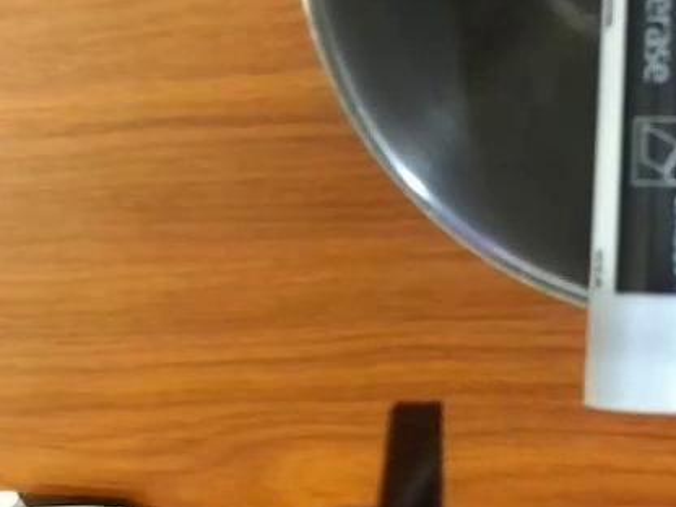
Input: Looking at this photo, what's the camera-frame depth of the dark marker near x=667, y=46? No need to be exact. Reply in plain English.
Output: Estimated at 16 centimeters.
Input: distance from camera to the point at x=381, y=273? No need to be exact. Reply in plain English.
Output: Roughly 29 centimeters.
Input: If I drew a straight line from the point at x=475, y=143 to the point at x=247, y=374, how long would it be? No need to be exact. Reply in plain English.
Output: Around 15 centimeters.
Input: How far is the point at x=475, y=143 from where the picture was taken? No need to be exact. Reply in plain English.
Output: Roughly 19 centimeters.
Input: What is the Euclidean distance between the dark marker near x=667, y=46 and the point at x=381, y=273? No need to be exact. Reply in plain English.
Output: I get 13 centimeters.
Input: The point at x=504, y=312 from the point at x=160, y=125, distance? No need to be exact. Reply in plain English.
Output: I get 9 centimeters.
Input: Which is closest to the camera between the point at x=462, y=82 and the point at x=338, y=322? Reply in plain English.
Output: The point at x=462, y=82, it seems.
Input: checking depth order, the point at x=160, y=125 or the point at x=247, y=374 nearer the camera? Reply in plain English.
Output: Pretty sure it's the point at x=160, y=125.
